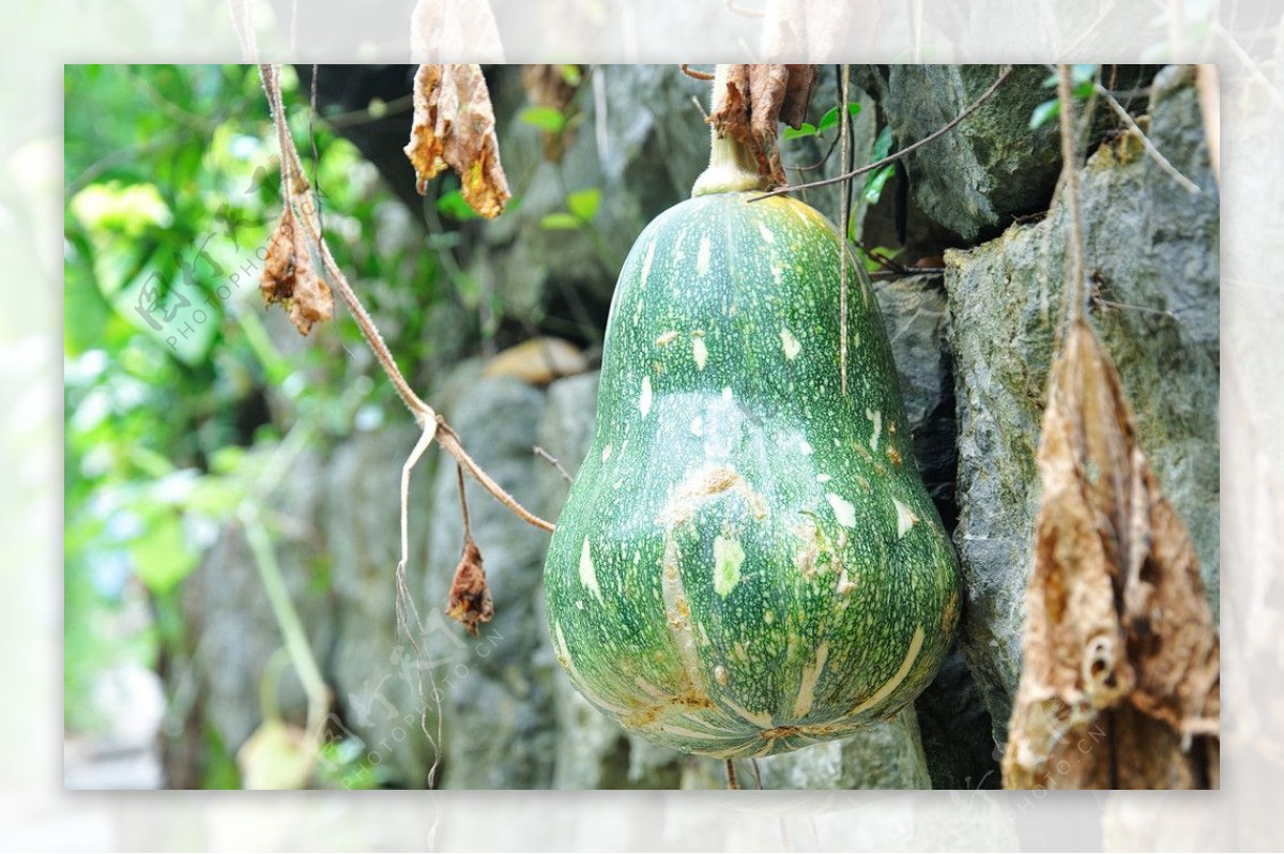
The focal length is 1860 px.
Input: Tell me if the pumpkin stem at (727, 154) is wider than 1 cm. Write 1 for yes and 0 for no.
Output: 1
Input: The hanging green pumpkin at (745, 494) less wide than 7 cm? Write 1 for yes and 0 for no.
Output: 0
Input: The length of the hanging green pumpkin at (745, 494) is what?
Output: 26.8 cm
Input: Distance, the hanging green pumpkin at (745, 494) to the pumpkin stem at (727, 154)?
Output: 17.8 cm
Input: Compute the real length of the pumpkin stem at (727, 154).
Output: 6.0 cm
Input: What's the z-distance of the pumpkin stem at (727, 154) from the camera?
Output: 88.0 cm
